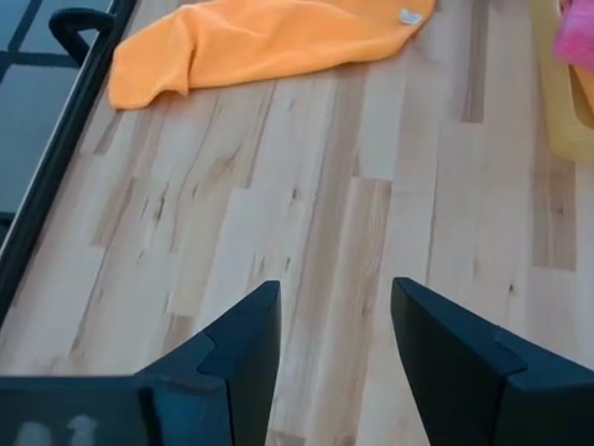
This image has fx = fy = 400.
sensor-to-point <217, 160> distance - 473mm
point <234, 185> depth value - 458mm
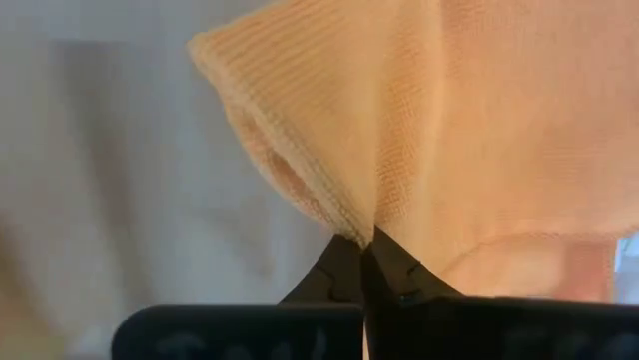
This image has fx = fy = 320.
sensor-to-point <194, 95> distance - 131mm
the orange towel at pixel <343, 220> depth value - 97mm
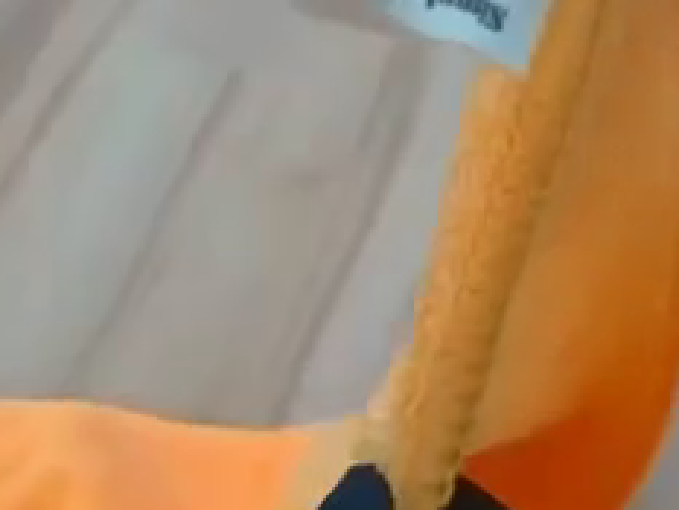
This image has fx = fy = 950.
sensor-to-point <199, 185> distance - 333mm
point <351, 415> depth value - 295mm
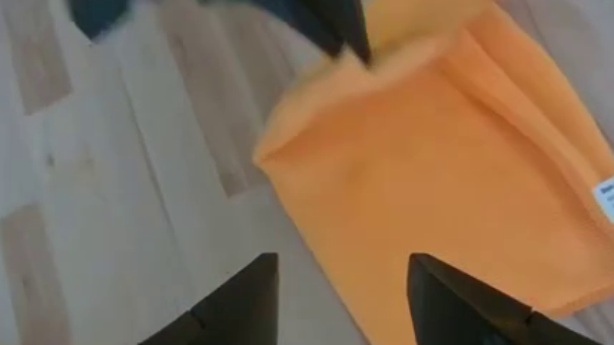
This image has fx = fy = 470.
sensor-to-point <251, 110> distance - 334mm
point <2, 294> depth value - 331mm
